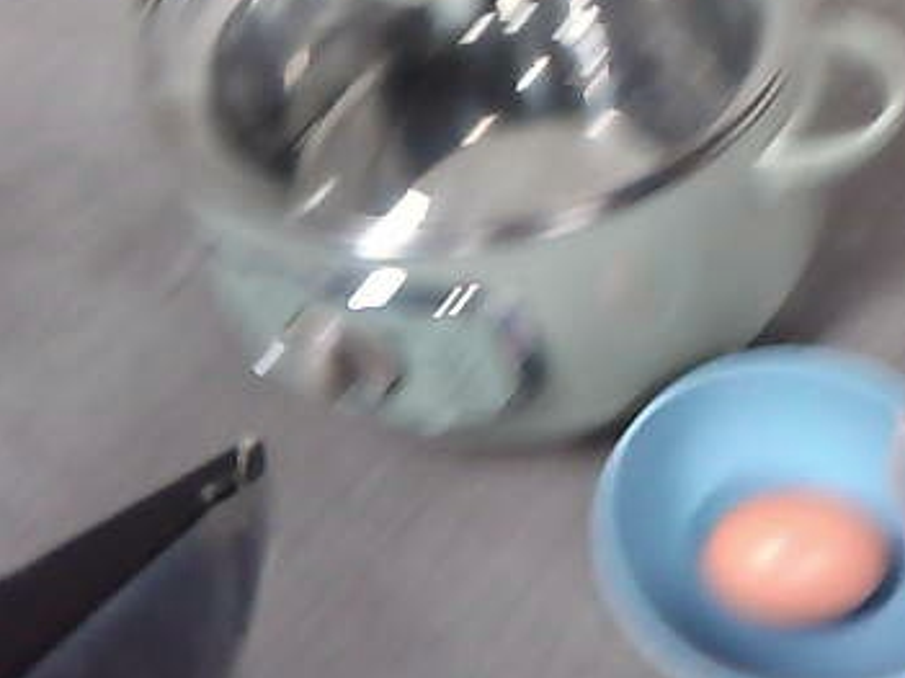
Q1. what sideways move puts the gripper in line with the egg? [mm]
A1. right: 66

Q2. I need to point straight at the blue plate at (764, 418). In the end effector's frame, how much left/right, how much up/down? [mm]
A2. right: 61, down: 132

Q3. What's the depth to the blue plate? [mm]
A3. 409

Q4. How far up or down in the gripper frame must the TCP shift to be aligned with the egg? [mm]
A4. down: 156

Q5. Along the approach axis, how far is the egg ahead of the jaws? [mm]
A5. 196

